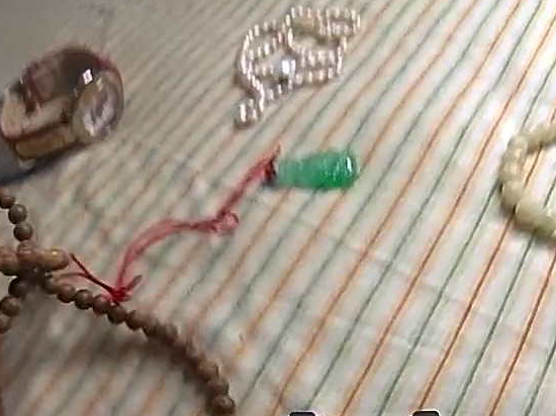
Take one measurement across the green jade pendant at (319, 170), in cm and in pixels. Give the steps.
True size: about 3.1 cm
Opposite edges: (275, 170), (360, 170)
Size in the image = 360 - 275 = 85 px
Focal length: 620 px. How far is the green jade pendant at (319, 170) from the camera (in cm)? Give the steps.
Distance from the camera = focal length * true size / size in the image = 620 * 3.1 / 85 = 22.6 cm
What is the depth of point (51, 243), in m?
0.22
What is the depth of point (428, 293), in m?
0.19
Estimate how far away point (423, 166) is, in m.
0.21
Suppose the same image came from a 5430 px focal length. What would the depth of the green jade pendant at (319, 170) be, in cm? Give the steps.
Distance from the camera = focal length * true size / size in the image = 5430 * 3.1 / 85 = 198.0 cm
